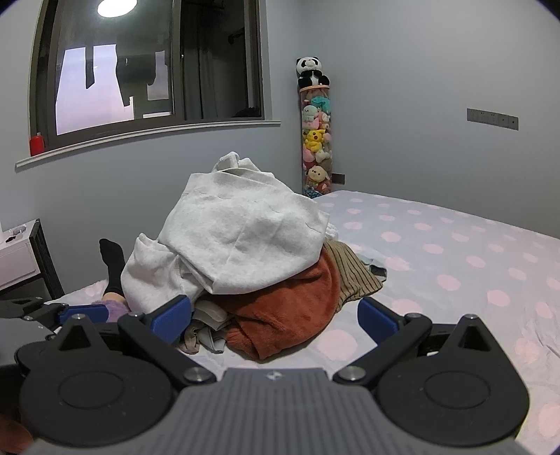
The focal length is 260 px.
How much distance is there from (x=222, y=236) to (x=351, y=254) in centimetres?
31.5

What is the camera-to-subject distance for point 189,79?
1.707 metres

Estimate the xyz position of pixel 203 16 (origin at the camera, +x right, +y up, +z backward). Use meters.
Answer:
(-0.648, 1.874, -1.592)

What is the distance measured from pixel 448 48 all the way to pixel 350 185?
1424 millimetres

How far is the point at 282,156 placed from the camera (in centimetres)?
209.7

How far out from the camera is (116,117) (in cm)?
133.5

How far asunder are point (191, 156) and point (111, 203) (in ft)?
1.960

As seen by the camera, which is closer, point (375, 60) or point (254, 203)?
point (254, 203)

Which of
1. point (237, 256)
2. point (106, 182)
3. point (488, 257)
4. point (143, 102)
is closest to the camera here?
point (237, 256)

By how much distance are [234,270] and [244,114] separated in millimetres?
1810

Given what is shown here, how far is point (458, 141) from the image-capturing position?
4.522ft

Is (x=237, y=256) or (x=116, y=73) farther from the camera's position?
(x=116, y=73)

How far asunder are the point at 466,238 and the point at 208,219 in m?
0.810

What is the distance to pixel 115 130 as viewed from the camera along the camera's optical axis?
126.9 centimetres

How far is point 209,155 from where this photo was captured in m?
1.659

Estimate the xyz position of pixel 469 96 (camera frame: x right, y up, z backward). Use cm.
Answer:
(127.8, 91.8, -120.6)

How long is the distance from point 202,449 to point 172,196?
1.658m

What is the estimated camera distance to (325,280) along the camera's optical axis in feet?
1.689

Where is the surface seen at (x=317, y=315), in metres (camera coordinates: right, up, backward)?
(0.070, -0.147, -0.452)

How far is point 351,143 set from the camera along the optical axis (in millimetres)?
1991

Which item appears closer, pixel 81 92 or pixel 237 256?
pixel 237 256

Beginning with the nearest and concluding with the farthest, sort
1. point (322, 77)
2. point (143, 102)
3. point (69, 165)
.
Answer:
point (69, 165)
point (143, 102)
point (322, 77)

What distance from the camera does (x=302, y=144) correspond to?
220.9cm
